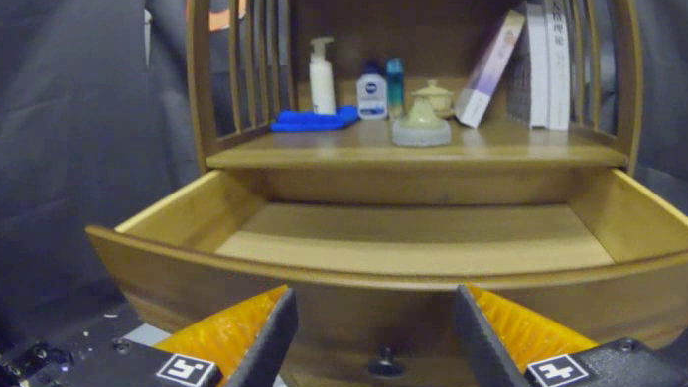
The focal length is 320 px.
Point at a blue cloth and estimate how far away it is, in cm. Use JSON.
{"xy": [295, 119], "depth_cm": 56.1}
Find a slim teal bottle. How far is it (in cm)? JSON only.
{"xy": [392, 63], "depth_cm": 60.5}
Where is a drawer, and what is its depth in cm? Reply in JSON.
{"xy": [573, 241], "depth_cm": 34.1}
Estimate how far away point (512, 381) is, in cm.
6.3
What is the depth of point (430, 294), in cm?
13.8
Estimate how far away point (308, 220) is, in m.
0.441
